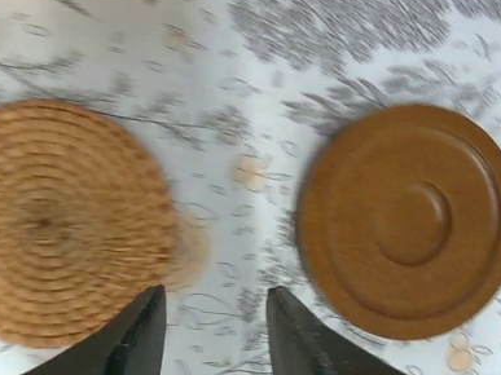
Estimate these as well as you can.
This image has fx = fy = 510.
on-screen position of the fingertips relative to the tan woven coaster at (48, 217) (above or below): Below.
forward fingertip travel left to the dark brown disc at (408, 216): 76 mm.
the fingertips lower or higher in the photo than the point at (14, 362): Higher.
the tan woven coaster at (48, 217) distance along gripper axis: 63 mm.
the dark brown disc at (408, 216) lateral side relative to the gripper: Right.
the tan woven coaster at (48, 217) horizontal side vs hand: Left.
